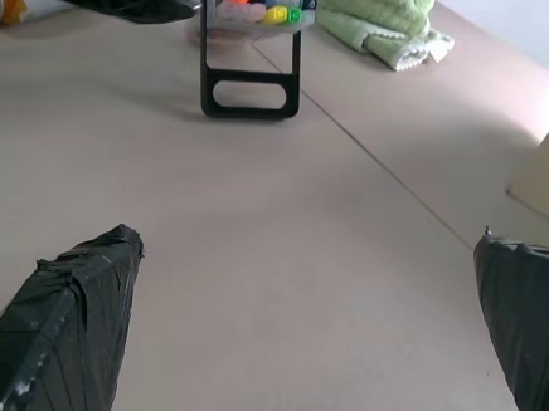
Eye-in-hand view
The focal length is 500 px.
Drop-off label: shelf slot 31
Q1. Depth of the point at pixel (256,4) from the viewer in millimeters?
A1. 316 millimetres

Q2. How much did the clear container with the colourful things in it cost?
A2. I can't tell from the photo.

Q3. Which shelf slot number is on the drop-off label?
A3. The label says shelf slot 31.

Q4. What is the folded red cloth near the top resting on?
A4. The folded cloth is green, not red, and it rests on the light-coloured surface.

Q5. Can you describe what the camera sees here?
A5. The view looks across a plain, light-coloured surface with a thin dark line running across it, and two black-wrapped gripper fingers at the lower corners. At the top there is a black frame by a clear container of colourful items, with folded green cloth to its right. Part of a beige object shows at the right edge.

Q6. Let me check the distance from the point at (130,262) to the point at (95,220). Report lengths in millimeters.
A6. 181 millimetres

